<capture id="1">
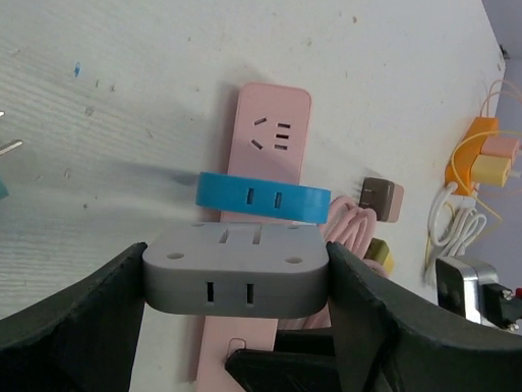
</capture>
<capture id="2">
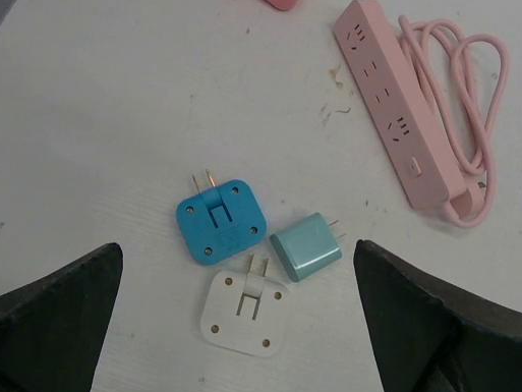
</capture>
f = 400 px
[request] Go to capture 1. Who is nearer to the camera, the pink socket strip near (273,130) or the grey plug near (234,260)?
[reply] grey plug
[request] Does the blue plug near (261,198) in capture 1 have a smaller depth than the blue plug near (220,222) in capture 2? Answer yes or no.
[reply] Yes
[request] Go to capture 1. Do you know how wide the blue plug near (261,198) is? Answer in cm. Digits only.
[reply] 1.7
